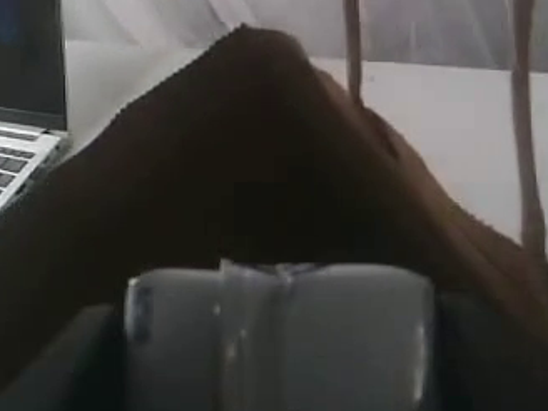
What depth does the camera see the surface at 500,114 at? Tell me briefly. Answer: About 22.8 in from the camera.
How much further from the lens than the surface at 525,129 is the surface at 395,45? Tell me briefly. Answer: 12.7 in more distance.
Depth of the surface at 542,206 from the viewer? Tell me briefly. Answer: The camera is 20.0 in from the surface at 542,206.
